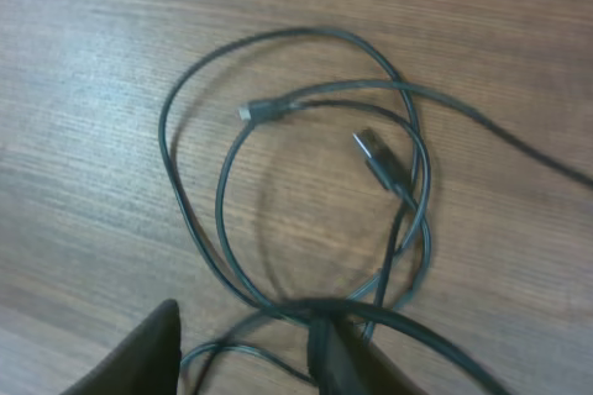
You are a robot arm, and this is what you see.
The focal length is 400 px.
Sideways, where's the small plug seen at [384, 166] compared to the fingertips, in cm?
Right 6.3 cm.
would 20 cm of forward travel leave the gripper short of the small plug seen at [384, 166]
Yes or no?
No.
